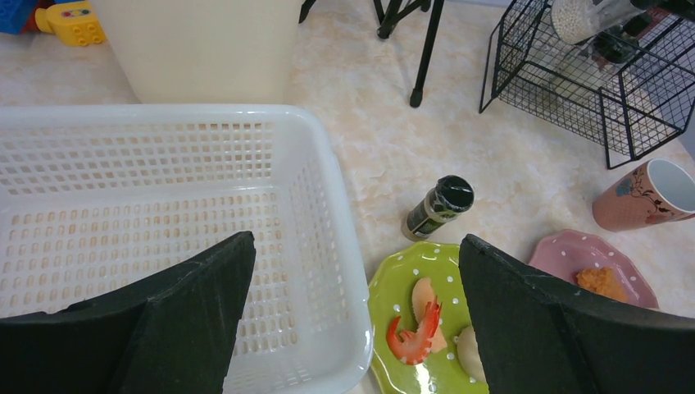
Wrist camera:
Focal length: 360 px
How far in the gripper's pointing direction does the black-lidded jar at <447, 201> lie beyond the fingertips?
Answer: 14.1 centimetres
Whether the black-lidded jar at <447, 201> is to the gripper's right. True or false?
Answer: true
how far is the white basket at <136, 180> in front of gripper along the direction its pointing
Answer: 16.6 centimetres
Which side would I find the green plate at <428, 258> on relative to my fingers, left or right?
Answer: right
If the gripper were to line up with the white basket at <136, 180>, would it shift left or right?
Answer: left
